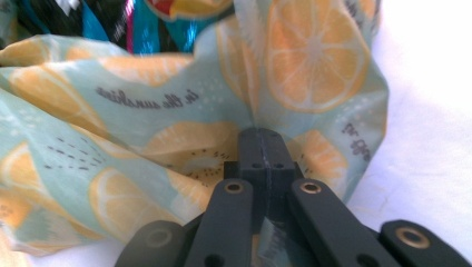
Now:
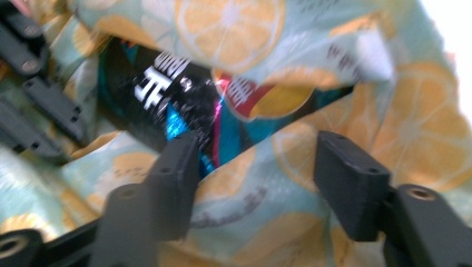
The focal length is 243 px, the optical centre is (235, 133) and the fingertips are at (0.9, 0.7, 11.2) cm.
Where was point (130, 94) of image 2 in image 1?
[51, 3]
